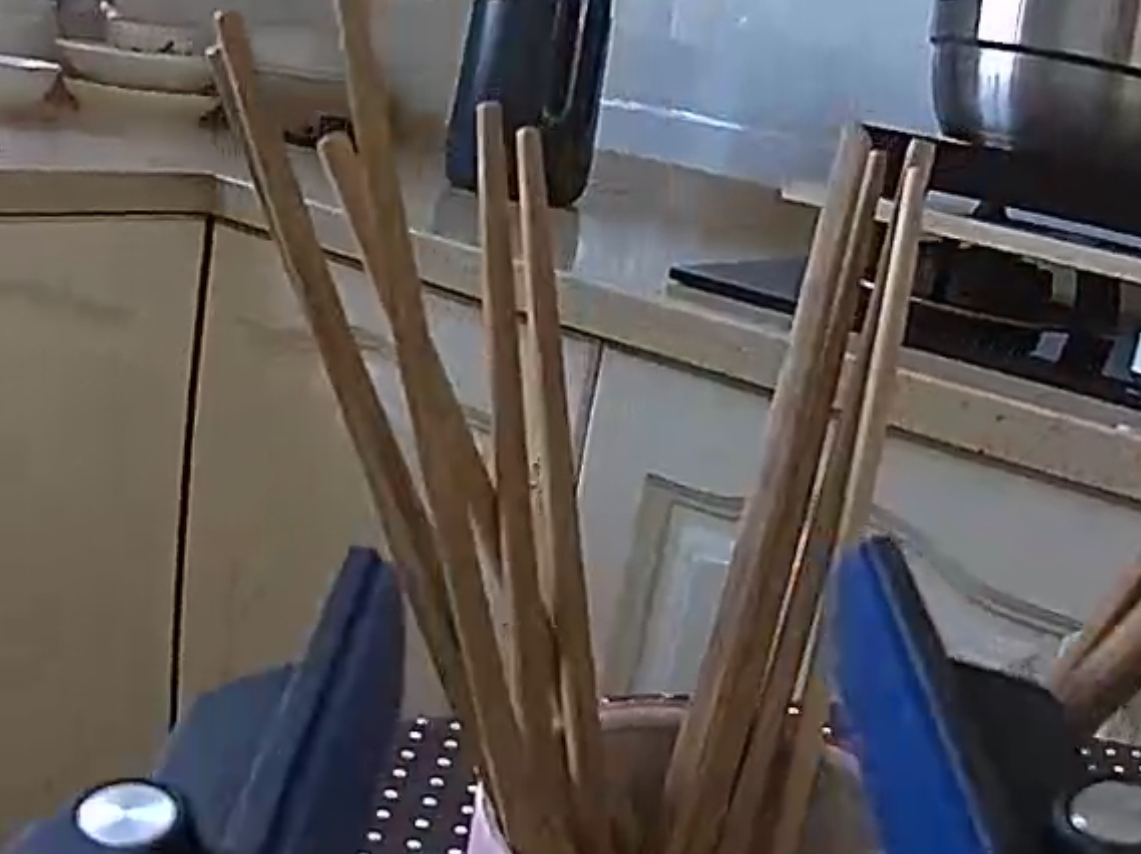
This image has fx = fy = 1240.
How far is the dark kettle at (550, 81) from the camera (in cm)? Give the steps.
Actual size ~ 13.3 cm
Endpoints: (462, 67), (600, 89)
Size in the image = sqrt((600 - 462)**2 + (89 - 67)**2) = 140 px
Distance = focal length * actual size / size in the image = 1240 * 13.3 / 140 = 117.8 cm
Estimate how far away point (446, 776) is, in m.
0.36
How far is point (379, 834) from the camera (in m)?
0.33
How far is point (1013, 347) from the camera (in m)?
0.80
